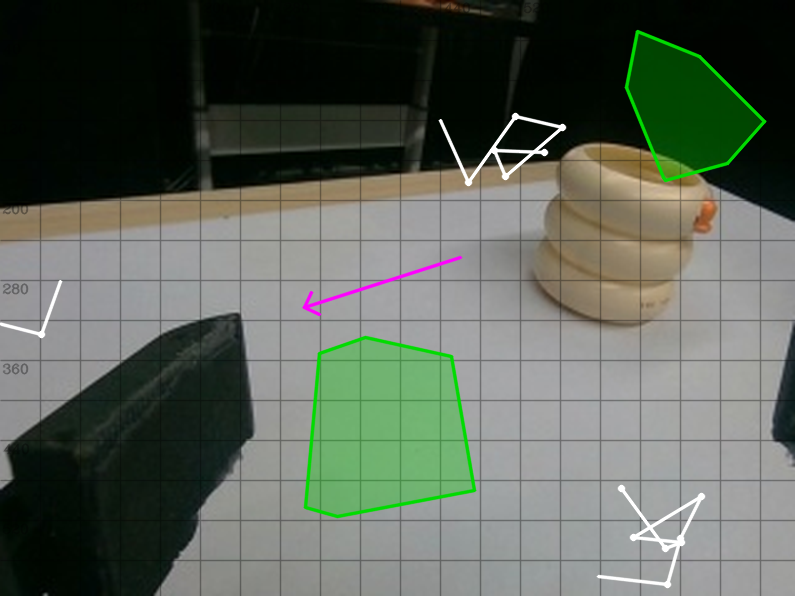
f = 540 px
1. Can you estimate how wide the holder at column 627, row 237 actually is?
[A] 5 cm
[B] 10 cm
[B] 10 cm
